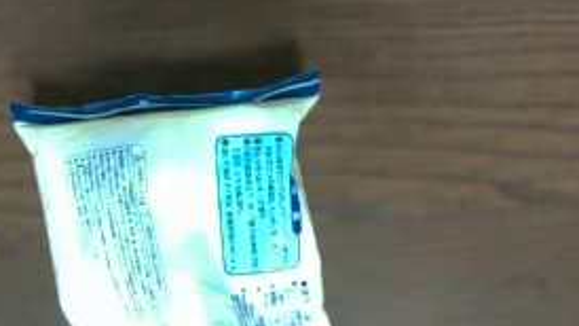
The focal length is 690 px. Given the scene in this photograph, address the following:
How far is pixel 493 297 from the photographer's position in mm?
332

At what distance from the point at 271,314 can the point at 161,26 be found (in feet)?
0.483

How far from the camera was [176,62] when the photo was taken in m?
0.330

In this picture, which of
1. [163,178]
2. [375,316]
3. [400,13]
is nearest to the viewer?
[163,178]

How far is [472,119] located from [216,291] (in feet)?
0.498

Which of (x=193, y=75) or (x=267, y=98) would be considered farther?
(x=193, y=75)

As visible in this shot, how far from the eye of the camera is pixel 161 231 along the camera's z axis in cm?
27.6

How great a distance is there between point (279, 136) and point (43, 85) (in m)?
0.120

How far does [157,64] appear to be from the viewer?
0.329m

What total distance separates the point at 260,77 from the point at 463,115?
99 mm

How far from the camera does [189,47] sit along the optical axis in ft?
1.090

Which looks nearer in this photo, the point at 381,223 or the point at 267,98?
the point at 267,98

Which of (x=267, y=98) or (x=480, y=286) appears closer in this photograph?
(x=267, y=98)

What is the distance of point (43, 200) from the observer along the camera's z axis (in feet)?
0.923

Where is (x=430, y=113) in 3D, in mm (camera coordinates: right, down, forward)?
(66, -23, 343)

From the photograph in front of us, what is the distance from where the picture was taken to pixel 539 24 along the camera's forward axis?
35.8cm

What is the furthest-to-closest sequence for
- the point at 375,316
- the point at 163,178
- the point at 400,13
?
1. the point at 400,13
2. the point at 375,316
3. the point at 163,178

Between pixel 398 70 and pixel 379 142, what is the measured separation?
0.120 ft

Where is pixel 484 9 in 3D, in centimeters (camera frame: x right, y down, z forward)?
(9.3, -7.4, 35.5)

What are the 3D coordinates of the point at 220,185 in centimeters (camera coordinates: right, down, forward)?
(-3.0, 0.9, 28.7)

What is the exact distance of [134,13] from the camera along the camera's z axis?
33.2 cm

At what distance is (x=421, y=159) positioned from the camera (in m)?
0.339

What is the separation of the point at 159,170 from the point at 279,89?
0.209 ft
